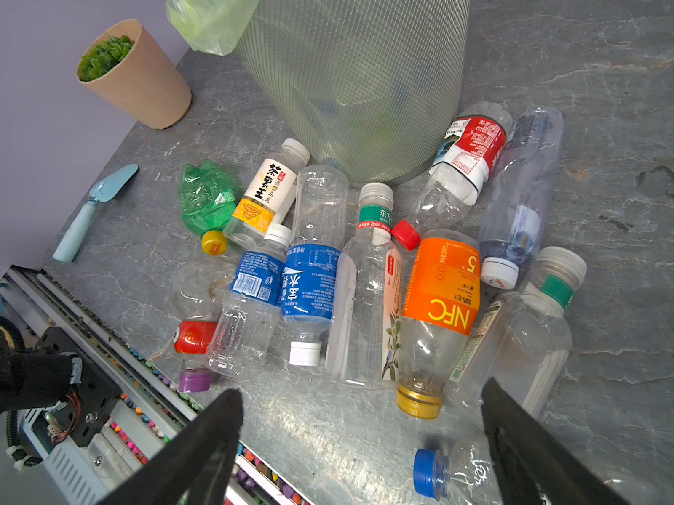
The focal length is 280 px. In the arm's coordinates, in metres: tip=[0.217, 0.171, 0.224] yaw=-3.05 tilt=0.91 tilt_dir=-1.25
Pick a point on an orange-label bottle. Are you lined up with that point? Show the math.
Orange-label bottle: pixel (443, 299)
Spot straight below the gripper: (415, 386)
Gap right in the image ≈ 0.032 m
Gap up in the image ≈ 0.066 m
Image right, in the arm's axes = (cos(yaw), sin(yaw)) = (cos(-3.05), sin(-3.05)) = (-0.996, -0.091)
Image up, in the arm's axes = (-sin(yaw), cos(yaw)) = (0.091, -0.996)
Move = gap right × image right + gap up × image up = 0.032 × (-0.996, -0.091) + 0.066 × (0.091, -0.996) = (-0.026, -0.069) m
Target = tip + move = (0.217, 0.171) + (-0.026, -0.069) = (0.191, 0.102) m
Distance to move = √((-0.026)² + (-0.069)²) = 0.074 m
Lined up (within 0.02 m)? 0.074 ≥ 0.02, so no
